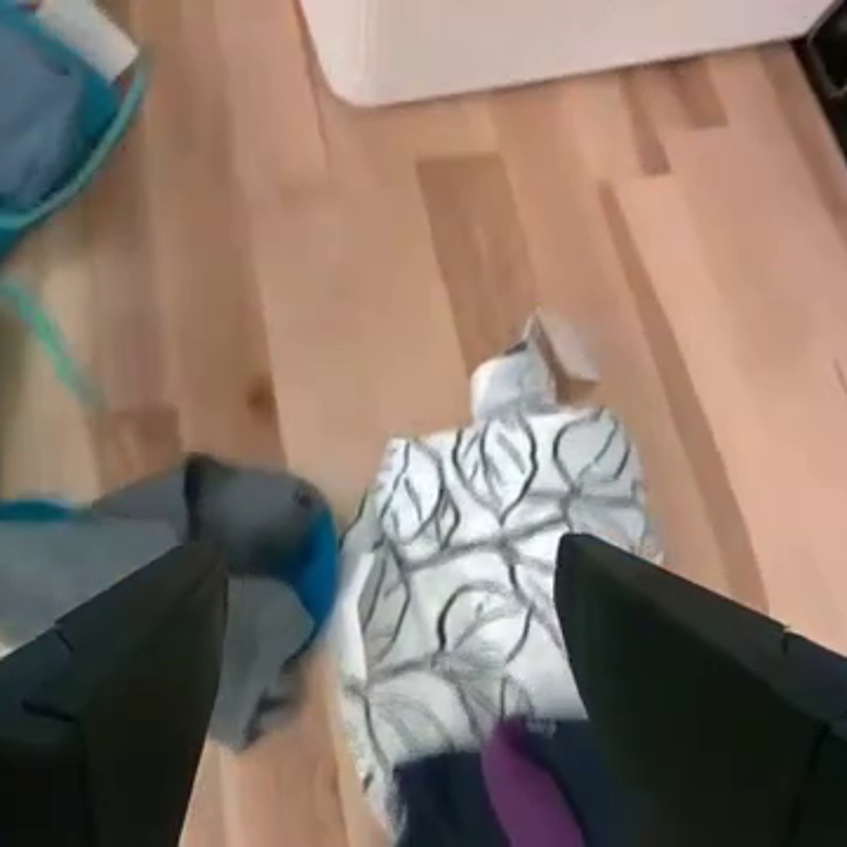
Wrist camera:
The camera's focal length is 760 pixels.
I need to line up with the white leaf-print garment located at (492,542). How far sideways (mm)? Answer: 52 millimetres to the right
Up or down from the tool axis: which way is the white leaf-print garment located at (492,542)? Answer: down
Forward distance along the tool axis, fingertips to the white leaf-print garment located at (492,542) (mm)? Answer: 155 millimetres
